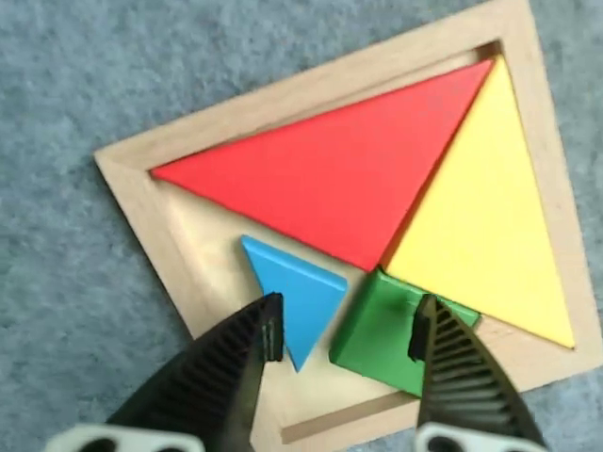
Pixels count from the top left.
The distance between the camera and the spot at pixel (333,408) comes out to 0.149 metres.
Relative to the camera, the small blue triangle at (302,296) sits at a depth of 0.128 metres.
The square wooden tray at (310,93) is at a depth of 0.110 metres.
